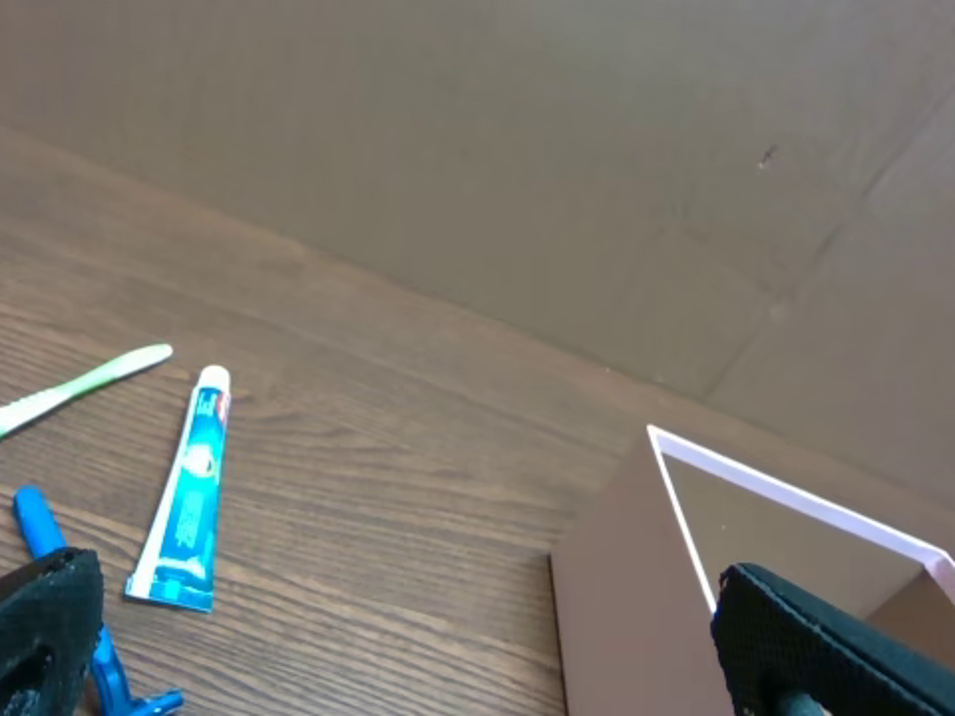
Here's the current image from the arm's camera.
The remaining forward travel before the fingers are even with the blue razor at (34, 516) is 0.129 m.
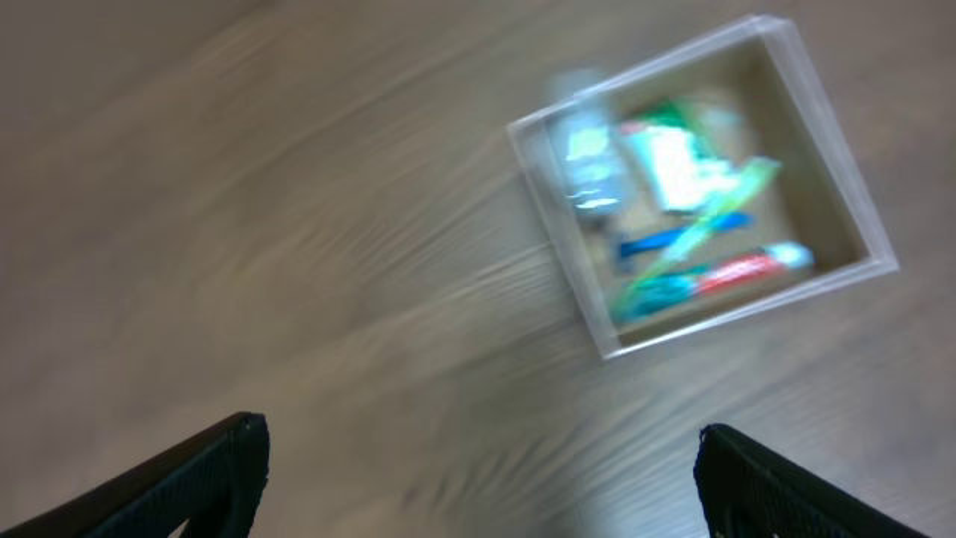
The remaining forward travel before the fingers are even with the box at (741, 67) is 0.345 m.
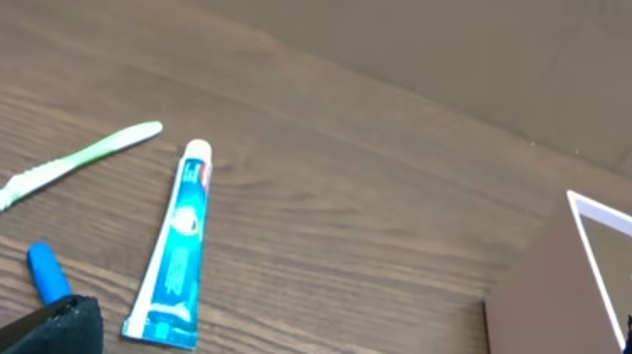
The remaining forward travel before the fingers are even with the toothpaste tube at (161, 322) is 0.122 m.
